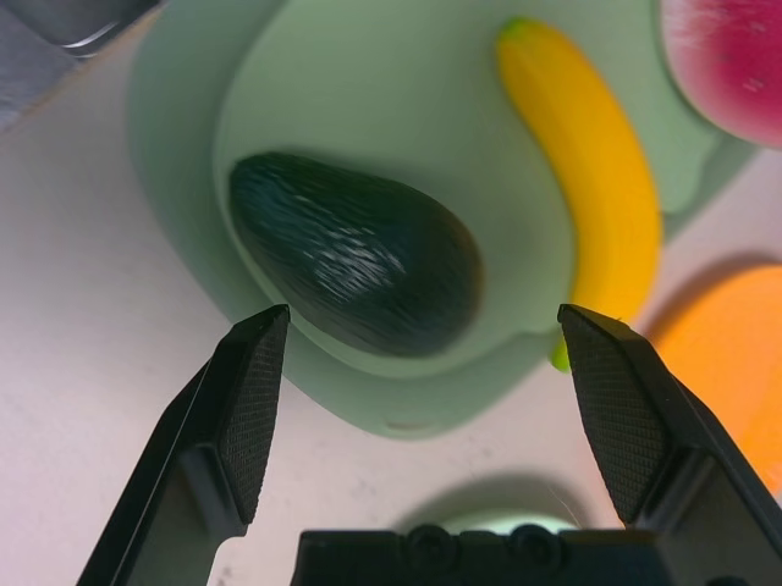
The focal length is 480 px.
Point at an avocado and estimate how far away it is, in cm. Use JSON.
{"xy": [353, 254], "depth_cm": 16.7}
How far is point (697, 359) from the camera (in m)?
0.27
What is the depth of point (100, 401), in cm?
17.3
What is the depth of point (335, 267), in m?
0.17
